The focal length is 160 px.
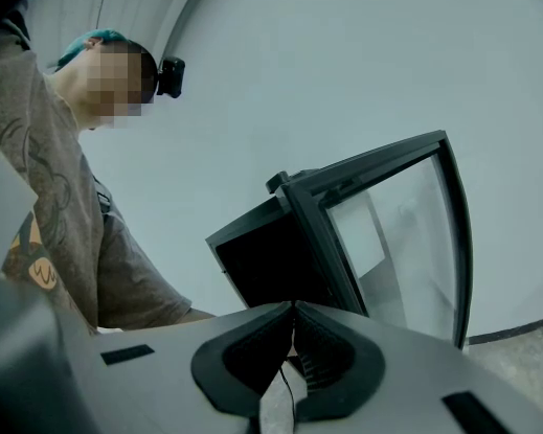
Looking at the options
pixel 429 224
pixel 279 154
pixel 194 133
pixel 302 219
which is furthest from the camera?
pixel 194 133

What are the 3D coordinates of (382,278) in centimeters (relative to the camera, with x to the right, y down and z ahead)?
(41.6, 23.9, 48.7)

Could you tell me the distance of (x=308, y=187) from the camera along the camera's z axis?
0.472 ft

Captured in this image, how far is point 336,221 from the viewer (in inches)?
6.81

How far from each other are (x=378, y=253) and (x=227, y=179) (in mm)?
818

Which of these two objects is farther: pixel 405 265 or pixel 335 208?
pixel 405 265

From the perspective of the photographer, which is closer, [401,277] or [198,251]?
[401,277]

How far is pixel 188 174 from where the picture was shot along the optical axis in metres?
1.034

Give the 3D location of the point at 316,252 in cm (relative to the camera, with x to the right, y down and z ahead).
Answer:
(4.4, 3.5, 14.9)

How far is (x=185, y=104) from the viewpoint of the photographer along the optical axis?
3.148 feet

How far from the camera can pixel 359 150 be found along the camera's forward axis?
486mm

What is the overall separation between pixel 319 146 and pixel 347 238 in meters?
0.497

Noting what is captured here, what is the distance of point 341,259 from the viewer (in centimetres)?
16.5

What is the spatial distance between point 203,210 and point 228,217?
230mm

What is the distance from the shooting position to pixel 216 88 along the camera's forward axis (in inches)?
30.41

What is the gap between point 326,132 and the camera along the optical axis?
53.3cm

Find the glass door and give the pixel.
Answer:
(411, 233)

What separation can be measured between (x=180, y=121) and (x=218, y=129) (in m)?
0.468
